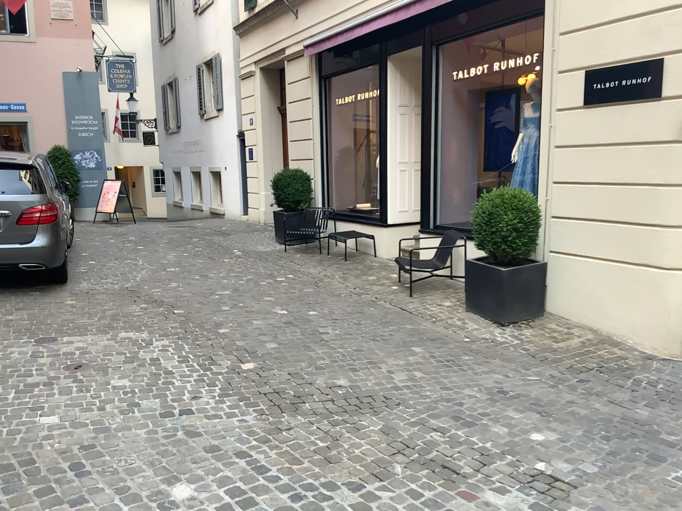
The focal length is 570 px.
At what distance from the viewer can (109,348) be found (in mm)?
4617

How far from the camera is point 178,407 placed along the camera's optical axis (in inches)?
140

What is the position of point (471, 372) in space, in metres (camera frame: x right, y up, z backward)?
(1.12, -0.96, -4.66)

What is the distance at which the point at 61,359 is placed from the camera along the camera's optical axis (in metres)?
4.30

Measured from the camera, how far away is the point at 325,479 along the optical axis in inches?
110

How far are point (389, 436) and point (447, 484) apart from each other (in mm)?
562

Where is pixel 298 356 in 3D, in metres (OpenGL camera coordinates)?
(-0.31, -0.84, -4.73)

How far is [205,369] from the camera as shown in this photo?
4266mm

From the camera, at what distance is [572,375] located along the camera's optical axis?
4816 millimetres

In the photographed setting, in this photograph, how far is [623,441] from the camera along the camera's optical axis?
3.53 m

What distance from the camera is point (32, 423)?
3193mm

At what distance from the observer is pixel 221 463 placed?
9.50 ft

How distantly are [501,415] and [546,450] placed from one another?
0.50 m

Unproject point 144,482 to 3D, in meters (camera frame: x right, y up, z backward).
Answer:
(-0.90, -1.06, -2.68)
